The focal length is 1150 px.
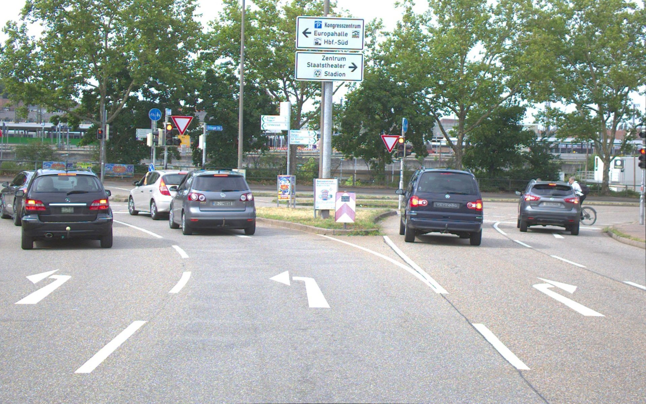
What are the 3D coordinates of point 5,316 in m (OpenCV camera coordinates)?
(-3.23, 1.21, 11.81)

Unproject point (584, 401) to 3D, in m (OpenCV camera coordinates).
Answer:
(1.83, 1.40, 7.98)

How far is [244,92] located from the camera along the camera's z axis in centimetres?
7170

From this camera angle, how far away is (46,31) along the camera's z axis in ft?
208

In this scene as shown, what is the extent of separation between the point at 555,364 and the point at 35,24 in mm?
57745

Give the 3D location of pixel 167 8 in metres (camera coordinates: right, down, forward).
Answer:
(-8.27, -10.11, 62.03)

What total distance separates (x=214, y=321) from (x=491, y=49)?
63.3m

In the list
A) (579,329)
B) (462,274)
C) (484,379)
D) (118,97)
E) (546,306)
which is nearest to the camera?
(484,379)

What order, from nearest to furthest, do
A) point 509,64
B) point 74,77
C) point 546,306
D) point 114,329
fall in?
point 114,329, point 546,306, point 74,77, point 509,64

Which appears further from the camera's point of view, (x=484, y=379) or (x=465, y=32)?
(x=465, y=32)

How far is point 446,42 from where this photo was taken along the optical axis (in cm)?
7490

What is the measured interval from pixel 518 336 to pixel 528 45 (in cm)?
6436

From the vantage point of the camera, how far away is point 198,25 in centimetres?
6324

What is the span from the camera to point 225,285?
15.5m

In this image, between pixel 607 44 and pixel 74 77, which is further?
pixel 607 44

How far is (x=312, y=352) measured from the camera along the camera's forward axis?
9.91 metres

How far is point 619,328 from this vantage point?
39.9 ft

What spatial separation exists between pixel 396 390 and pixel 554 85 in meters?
65.9

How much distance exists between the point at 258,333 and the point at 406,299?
3.43 m

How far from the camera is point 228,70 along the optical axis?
237ft

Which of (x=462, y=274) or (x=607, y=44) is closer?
(x=462, y=274)

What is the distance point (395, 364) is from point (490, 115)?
6992 cm

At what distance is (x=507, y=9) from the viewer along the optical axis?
241ft
